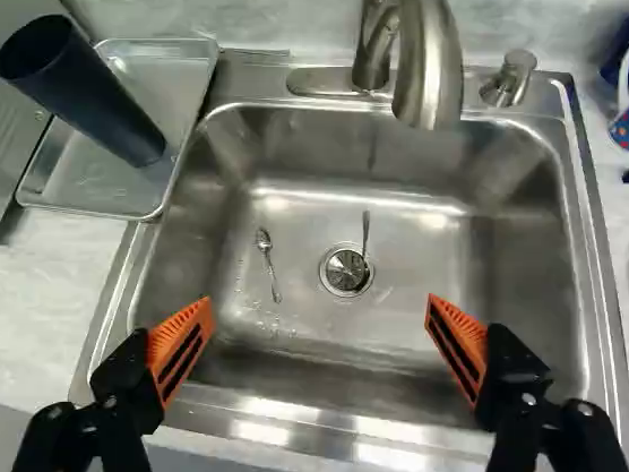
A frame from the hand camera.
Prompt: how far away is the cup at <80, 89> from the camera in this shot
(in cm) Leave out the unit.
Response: 28.1

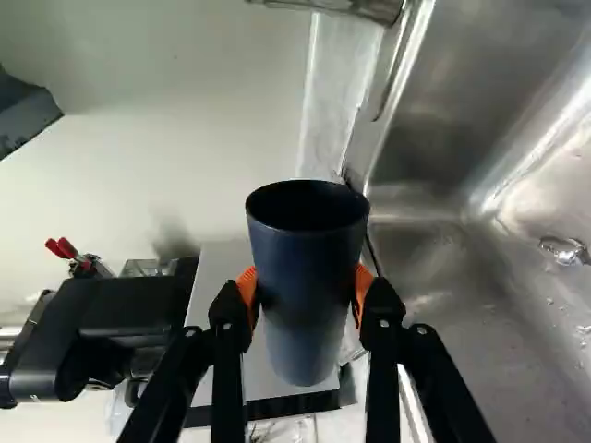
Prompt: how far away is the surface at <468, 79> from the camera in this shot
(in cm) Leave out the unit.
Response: 25.1

